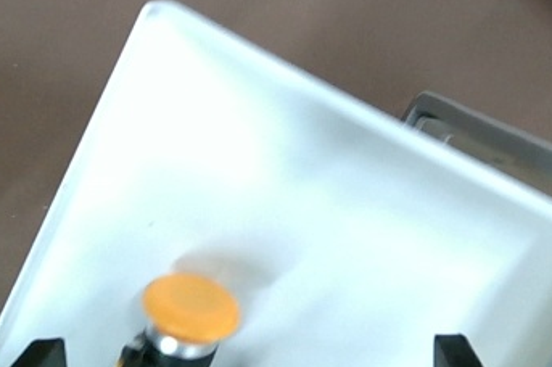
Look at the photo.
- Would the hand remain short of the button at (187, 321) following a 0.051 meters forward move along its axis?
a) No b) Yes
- b
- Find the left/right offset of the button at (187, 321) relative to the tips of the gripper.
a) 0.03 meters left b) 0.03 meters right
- a
